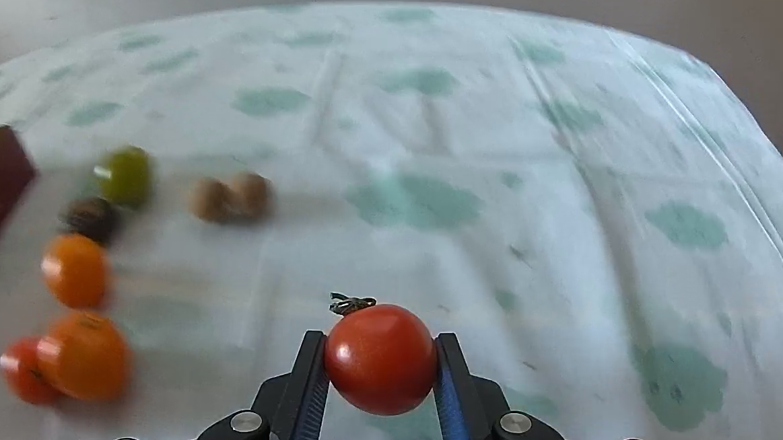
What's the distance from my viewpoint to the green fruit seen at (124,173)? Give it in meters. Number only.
0.204
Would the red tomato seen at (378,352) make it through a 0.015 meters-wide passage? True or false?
False.
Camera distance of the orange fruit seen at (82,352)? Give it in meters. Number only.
0.124
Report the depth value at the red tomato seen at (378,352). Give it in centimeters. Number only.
9.9
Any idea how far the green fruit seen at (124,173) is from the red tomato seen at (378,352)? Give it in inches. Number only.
7.5
